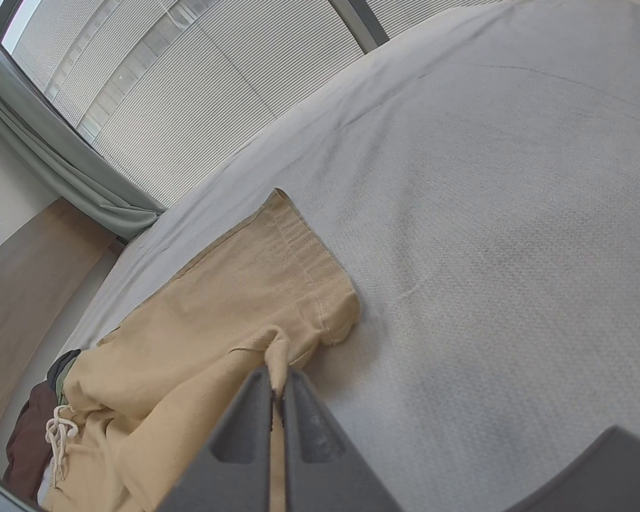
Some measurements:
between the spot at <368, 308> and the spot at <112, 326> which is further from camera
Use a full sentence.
In this photo, of the spot at <368, 308> and the spot at <112, 326>, the more distant one is the spot at <112, 326>.

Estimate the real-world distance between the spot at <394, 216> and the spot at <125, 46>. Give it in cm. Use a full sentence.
The distance from the spot at <394, 216> to the spot at <125, 46> is 135.8 cm.

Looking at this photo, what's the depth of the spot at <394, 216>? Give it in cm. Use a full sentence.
From the lens, the spot at <394, 216> is about 17.0 cm away.

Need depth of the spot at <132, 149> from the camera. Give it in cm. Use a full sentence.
From the look of it, the spot at <132, 149> is 91.4 cm from the camera.

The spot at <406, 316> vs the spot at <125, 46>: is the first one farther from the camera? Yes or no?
no

